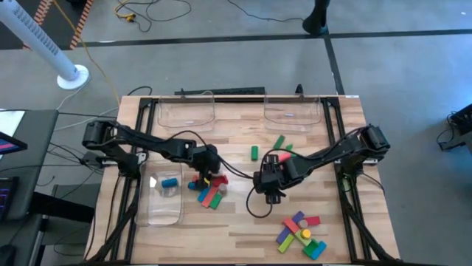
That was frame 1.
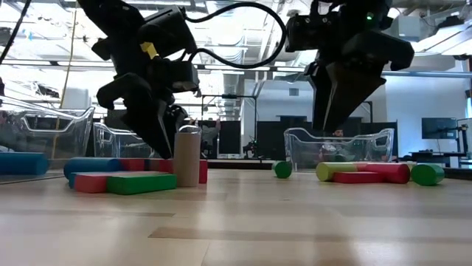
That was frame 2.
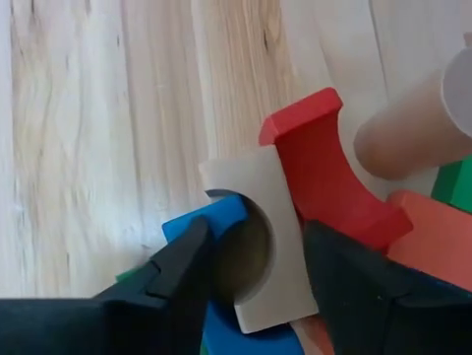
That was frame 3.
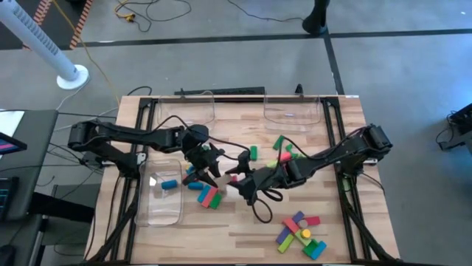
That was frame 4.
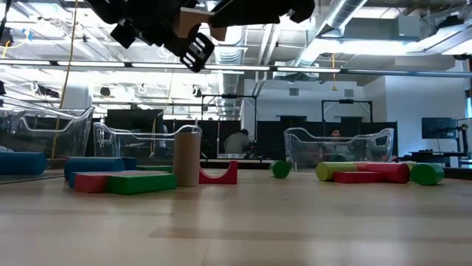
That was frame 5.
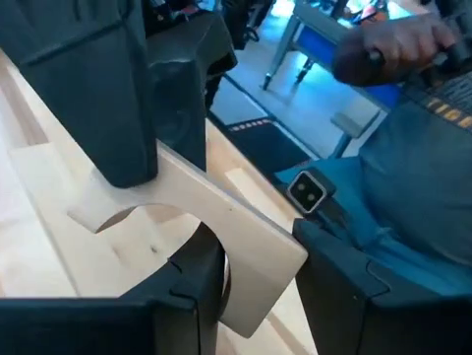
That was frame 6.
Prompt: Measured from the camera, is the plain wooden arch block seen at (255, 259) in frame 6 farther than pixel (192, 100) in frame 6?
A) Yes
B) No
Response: B)

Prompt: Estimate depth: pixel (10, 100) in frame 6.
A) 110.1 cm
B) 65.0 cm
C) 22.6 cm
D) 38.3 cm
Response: D)

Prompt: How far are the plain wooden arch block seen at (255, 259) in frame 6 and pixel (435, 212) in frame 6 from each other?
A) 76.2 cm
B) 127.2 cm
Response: A)

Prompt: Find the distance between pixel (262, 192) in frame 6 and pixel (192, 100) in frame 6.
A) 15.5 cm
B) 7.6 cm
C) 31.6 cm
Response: C)

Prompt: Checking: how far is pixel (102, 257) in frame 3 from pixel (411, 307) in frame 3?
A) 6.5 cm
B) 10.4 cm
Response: B)

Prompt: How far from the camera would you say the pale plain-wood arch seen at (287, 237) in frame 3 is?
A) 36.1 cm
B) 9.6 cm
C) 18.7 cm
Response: B)

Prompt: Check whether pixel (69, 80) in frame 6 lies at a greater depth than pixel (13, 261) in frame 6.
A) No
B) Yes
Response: A)

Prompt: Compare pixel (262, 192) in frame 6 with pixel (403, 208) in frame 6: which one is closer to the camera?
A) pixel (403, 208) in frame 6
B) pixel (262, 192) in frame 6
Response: B)

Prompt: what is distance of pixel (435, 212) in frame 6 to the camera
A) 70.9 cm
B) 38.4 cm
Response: A)

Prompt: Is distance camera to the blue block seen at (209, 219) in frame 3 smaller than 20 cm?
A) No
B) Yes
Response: B)

